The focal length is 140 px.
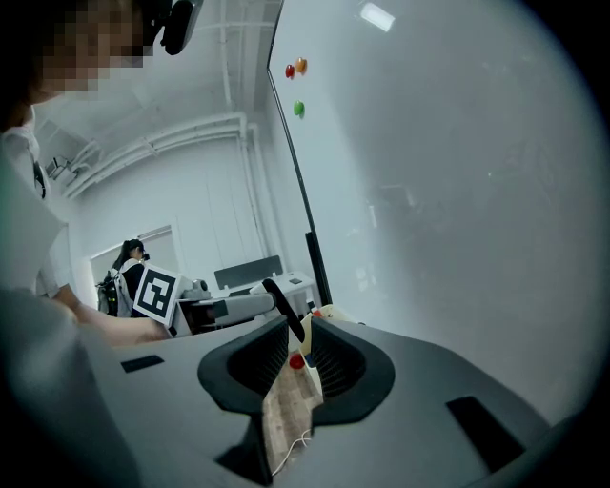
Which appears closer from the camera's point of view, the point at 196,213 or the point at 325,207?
the point at 325,207

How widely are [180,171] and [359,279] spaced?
249.6 centimetres

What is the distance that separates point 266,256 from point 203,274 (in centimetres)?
85.5

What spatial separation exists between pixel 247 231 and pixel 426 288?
1.910 meters

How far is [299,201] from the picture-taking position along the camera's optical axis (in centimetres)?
144.6

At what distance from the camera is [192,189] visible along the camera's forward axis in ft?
5.244

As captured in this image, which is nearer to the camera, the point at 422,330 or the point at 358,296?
the point at 422,330

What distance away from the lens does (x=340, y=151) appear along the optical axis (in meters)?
0.154

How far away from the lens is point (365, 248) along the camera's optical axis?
16.3cm

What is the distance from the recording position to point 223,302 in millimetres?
154

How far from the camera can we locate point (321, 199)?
0.775 feet

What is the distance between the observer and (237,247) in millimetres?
1763

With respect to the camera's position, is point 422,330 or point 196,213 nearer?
point 422,330

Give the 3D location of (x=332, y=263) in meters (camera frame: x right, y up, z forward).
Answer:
(0.054, -0.038, 0.260)

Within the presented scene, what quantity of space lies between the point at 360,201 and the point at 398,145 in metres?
0.071

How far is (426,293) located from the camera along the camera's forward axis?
0.096 meters

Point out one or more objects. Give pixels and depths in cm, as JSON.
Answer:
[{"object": "box", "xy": [314, 375], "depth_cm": 17.2}]

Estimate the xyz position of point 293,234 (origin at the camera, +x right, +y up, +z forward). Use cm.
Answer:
(-13.2, 10.7, 193.1)
